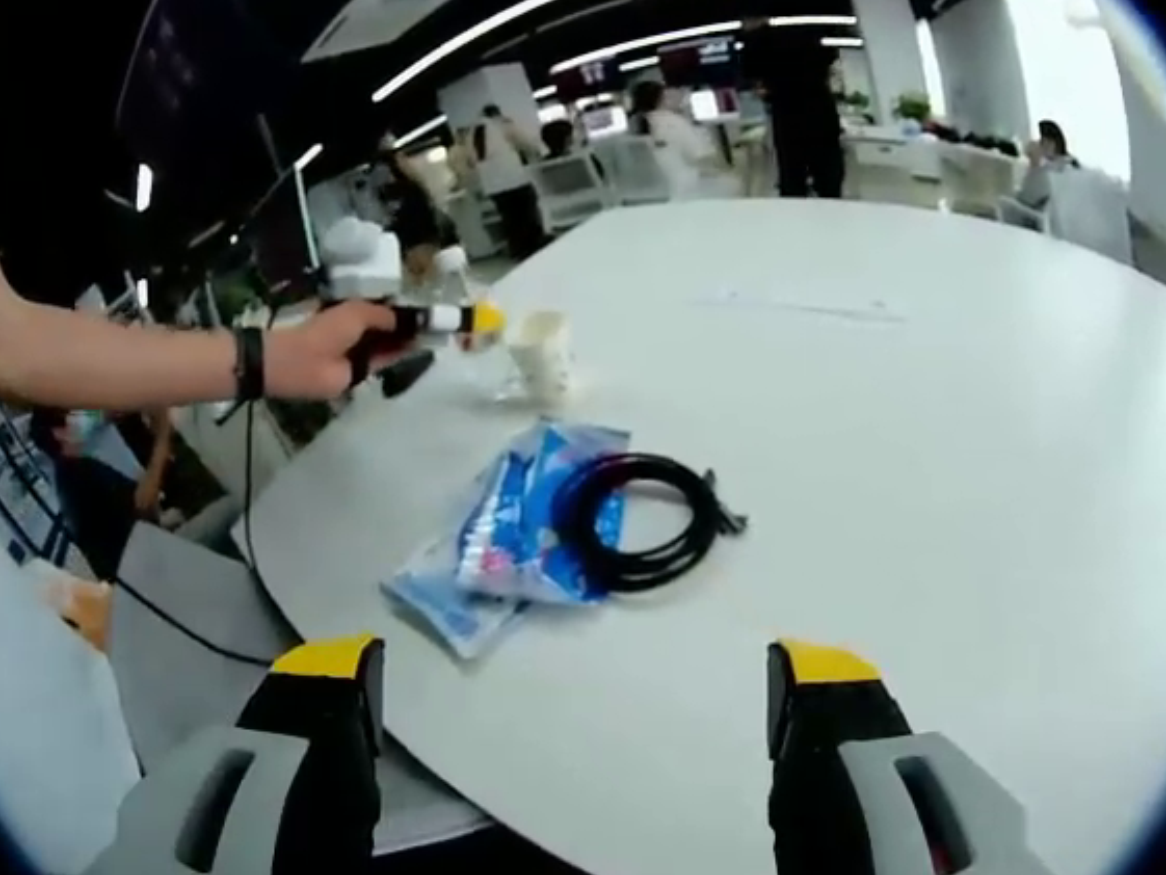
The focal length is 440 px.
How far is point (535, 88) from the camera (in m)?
3.942
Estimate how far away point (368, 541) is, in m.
0.389
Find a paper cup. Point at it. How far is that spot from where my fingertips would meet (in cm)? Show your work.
Where the fingertips would meet: pixel (599, 616), depth ~ 12.8 cm
Paper cup: pixel (543, 341), depth ~ 40.4 cm
Forward = object depth - fingertip depth = 40.4 - 12.8 = 27.6 cm
Right of the fingertips ~ -2.9 cm
Down from the fingertips ~ -14.3 cm
Straight-line distance = sqrt(forward**2 + right**2 + down**2) = sqrt(27.6**2 + (-2.9)**2 + (-14.3)**2) = 31.2 cm
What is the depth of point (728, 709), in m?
0.192
